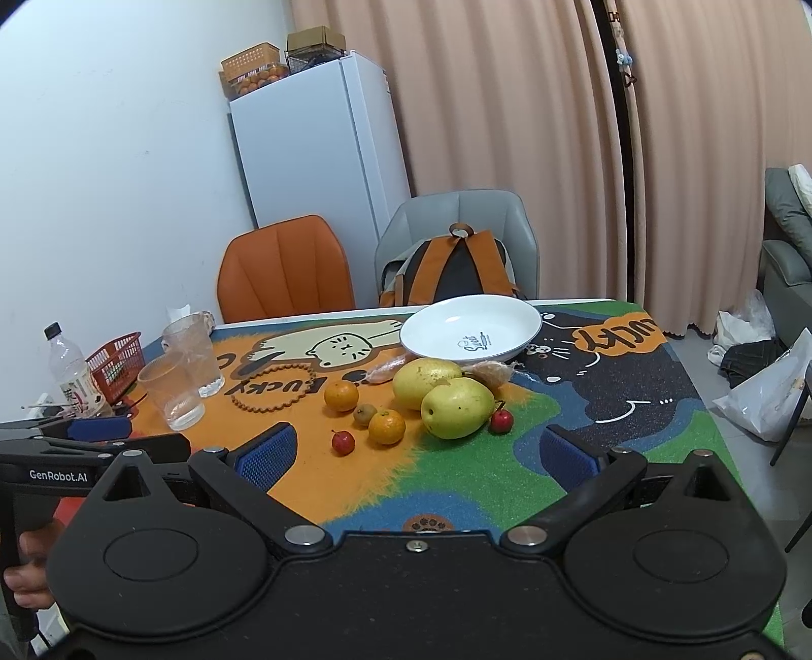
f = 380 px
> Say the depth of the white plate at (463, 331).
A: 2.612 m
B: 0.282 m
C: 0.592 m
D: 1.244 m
C
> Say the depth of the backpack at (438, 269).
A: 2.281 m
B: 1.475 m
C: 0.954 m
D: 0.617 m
C
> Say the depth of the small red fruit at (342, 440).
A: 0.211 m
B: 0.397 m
B
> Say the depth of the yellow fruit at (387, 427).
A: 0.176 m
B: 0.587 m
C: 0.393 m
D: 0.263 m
C
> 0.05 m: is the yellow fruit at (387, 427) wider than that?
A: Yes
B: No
B
